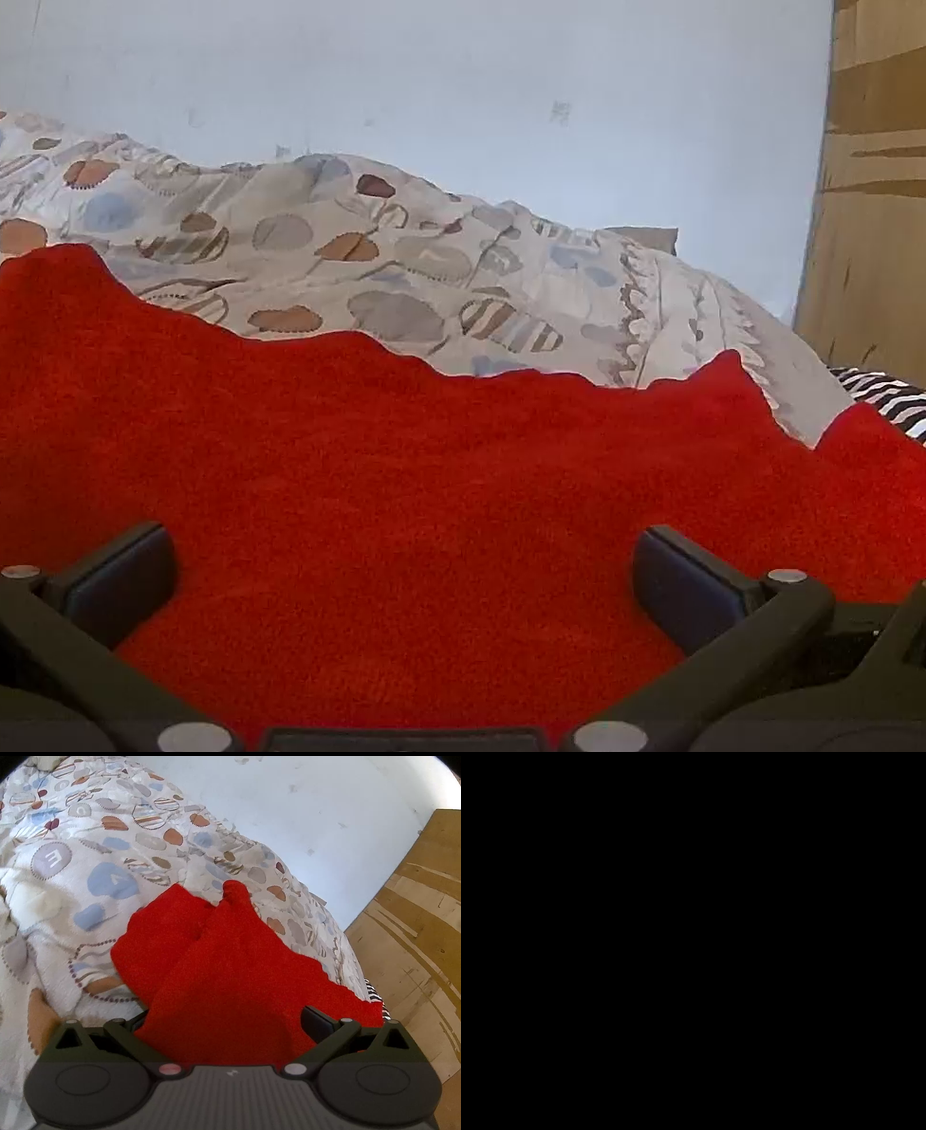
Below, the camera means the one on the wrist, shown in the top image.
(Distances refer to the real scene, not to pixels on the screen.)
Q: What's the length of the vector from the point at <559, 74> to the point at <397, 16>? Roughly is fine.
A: 38 centimetres
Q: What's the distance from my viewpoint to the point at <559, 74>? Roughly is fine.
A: 144 centimetres
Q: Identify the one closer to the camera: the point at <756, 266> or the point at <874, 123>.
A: the point at <874, 123>
